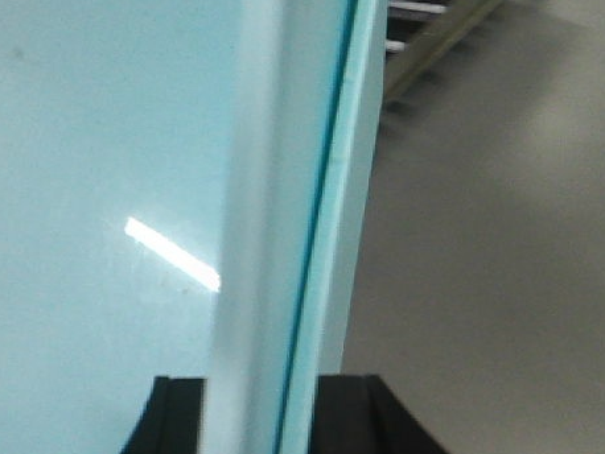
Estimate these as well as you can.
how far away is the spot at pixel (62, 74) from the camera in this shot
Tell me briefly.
The camera is separated from the spot at pixel (62, 74) by 0.206 m.
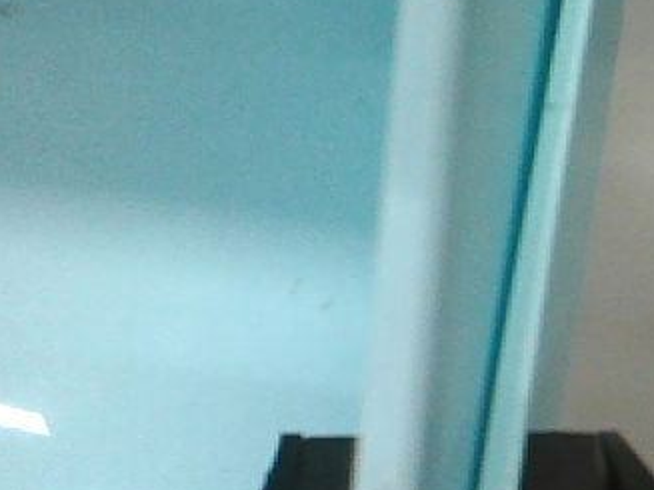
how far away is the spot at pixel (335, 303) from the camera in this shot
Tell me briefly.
The camera is separated from the spot at pixel (335, 303) by 0.231 m.
